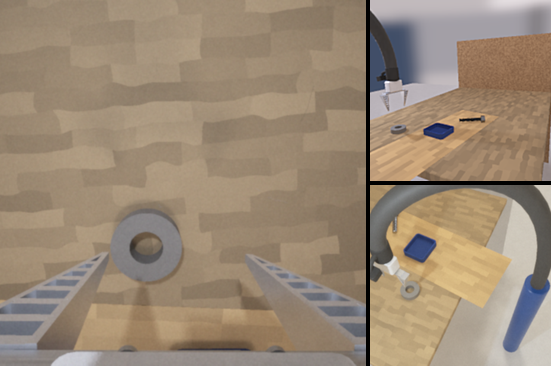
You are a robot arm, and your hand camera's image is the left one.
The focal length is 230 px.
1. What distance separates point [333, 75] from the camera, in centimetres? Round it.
23 cm.
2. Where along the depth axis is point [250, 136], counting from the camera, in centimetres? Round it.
23 cm.
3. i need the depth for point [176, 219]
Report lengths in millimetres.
233 mm.
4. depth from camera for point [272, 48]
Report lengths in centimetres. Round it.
22 cm.
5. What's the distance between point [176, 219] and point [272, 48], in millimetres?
187 mm.
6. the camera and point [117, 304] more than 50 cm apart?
No.
